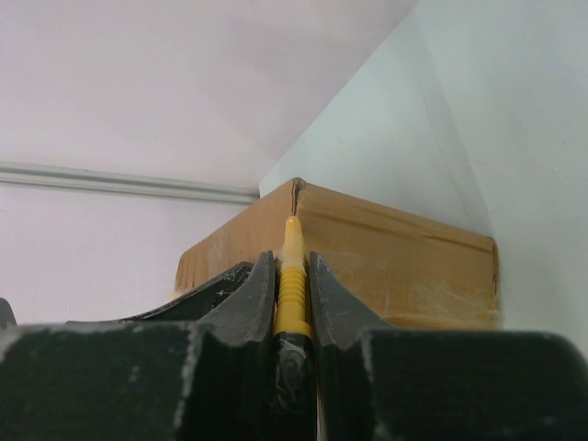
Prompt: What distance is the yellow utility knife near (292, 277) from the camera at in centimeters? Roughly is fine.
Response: ~12 cm

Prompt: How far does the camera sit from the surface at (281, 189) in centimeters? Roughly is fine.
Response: ~24 cm

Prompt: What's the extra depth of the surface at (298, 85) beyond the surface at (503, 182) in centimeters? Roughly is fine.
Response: ~21 cm

